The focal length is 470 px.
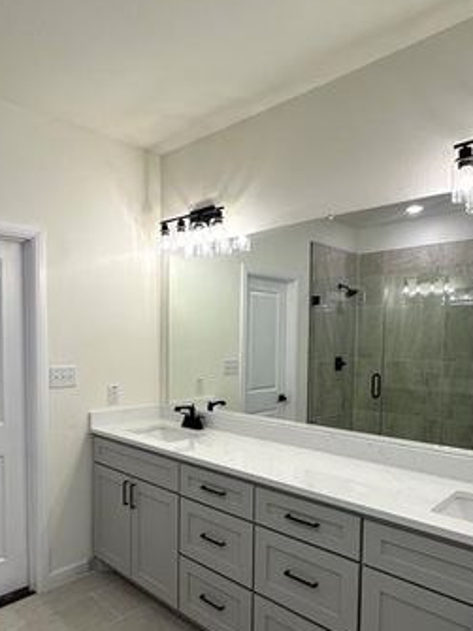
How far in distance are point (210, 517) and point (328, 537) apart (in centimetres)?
58

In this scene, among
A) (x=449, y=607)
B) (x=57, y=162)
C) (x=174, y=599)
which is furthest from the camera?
(x=57, y=162)

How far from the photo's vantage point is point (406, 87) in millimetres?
2130

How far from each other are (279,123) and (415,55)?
0.67 metres

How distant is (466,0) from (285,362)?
1615mm

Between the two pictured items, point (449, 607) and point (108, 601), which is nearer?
point (449, 607)

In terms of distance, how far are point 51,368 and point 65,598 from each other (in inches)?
49.2

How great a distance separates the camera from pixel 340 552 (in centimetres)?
159

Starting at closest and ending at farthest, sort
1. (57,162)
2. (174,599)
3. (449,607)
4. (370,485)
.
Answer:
(449,607), (370,485), (174,599), (57,162)

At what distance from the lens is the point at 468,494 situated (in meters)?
1.71

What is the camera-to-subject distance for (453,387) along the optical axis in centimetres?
199

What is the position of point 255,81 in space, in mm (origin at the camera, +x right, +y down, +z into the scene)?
(67, -1097, 2381)

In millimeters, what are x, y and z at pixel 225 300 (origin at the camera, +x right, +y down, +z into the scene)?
(-87, -71, 2809)

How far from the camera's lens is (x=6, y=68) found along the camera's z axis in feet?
6.92

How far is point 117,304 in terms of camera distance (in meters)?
2.81

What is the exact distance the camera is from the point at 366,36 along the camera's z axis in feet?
6.87

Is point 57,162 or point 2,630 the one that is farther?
point 57,162

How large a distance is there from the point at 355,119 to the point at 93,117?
4.45ft

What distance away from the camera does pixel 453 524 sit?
1.41 m

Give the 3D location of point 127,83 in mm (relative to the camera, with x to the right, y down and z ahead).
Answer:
(-540, -1088, 2303)

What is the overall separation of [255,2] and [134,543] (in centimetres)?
247

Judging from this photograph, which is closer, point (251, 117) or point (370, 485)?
point (370, 485)

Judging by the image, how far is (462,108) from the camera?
1988 millimetres
